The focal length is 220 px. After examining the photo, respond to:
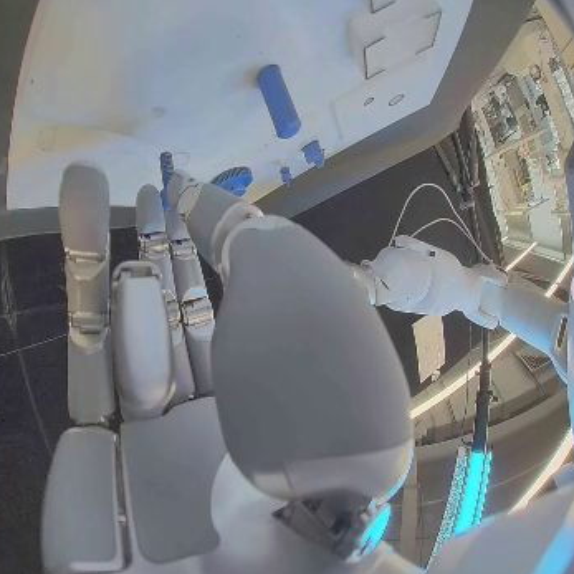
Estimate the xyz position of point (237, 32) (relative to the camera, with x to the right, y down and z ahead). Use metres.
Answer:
(-0.021, -0.114, 0.090)

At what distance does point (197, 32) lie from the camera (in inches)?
3.09

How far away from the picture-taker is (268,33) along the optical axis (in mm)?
100

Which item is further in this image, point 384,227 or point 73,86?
point 384,227

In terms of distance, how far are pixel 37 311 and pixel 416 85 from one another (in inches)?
37.72

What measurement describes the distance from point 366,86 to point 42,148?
0.283 m

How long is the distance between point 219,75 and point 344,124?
19.6cm

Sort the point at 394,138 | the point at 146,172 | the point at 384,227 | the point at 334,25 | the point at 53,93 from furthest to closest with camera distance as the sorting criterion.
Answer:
the point at 384,227, the point at 394,138, the point at 146,172, the point at 334,25, the point at 53,93

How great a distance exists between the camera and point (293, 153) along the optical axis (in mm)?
282

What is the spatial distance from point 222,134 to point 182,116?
51 mm

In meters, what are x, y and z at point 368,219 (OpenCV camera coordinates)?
(0.293, -0.185, 0.766)

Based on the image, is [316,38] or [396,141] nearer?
[316,38]

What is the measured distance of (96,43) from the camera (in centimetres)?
5.1

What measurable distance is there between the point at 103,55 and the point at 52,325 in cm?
74.5

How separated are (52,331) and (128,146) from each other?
68.7cm

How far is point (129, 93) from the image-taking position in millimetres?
88

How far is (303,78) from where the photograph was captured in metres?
0.151

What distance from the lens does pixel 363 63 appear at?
0.436 ft

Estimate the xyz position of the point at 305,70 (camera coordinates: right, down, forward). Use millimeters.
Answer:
(21, -132, 142)

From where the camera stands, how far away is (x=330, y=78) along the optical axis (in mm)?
162

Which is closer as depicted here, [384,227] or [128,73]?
[128,73]

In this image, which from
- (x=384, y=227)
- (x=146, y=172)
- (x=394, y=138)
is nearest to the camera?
(x=146, y=172)

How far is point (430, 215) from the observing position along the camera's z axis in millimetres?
706
